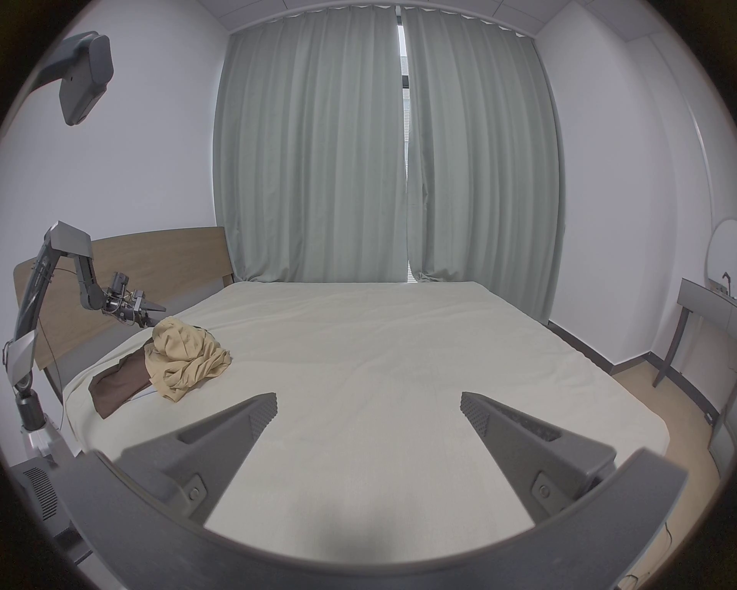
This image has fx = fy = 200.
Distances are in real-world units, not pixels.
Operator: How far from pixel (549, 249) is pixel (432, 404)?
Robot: About 1699 millimetres, straight-line.
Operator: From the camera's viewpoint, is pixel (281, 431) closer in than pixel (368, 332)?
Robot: yes
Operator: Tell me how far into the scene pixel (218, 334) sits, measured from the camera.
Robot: 694 millimetres from the camera.
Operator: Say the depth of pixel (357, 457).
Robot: It's 294 millimetres away.
